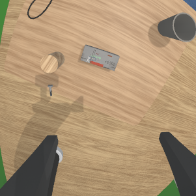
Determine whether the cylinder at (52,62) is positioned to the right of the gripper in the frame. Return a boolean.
false
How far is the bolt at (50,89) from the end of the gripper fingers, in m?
0.34 m
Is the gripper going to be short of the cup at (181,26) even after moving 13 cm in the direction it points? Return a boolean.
true
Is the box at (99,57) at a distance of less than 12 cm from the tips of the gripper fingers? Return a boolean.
false
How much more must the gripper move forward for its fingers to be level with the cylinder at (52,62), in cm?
23 cm
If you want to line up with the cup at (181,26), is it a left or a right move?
right
